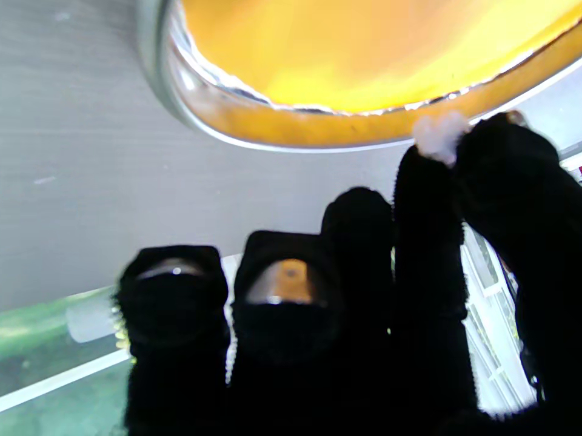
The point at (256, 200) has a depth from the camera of 27.2 centimeters.
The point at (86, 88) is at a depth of 10.0 centimeters.
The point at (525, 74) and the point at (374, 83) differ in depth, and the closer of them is the point at (374, 83).
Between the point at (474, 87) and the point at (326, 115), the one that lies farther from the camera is the point at (474, 87).
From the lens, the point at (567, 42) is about 15.1 centimeters away.
